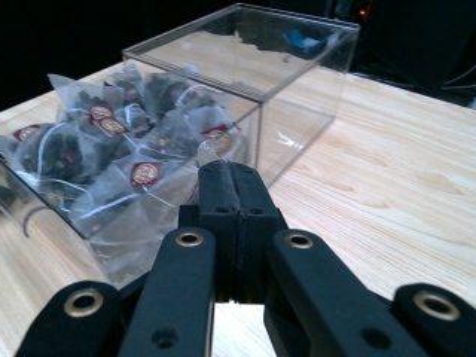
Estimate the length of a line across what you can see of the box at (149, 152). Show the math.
Physical size ~ 39.4 cm
Endpoints: (22, 231), (355, 25)
Size in the image = sqrt((355 - 22)**2 + (231 - 25)**2) = 392 px
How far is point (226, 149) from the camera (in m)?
0.238
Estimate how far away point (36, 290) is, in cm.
25.6
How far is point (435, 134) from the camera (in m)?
0.378
